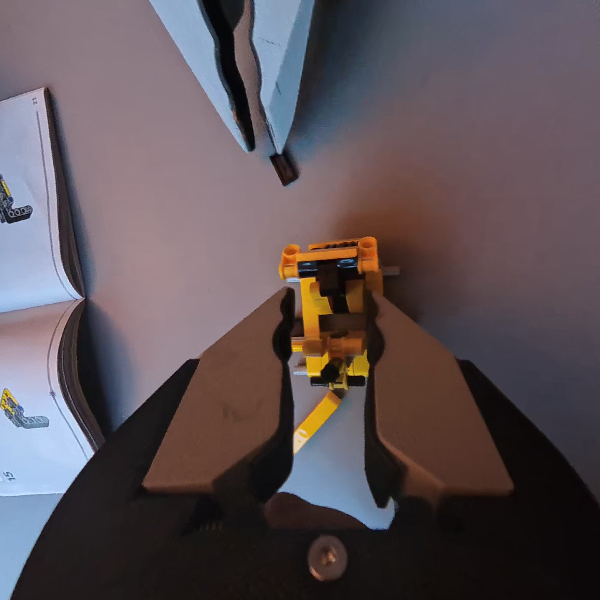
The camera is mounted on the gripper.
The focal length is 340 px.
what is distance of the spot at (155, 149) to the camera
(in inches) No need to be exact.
8 inches or so.
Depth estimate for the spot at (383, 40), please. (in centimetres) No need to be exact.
The camera is 16 centimetres from the spot at (383, 40).
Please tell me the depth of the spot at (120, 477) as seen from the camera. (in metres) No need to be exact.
The depth is 0.07 metres.
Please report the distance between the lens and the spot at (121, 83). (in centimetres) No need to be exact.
Maybe 20 centimetres.
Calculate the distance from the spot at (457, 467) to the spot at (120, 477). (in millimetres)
Roughly 66 millimetres in a straight line.
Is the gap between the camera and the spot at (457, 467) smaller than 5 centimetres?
no
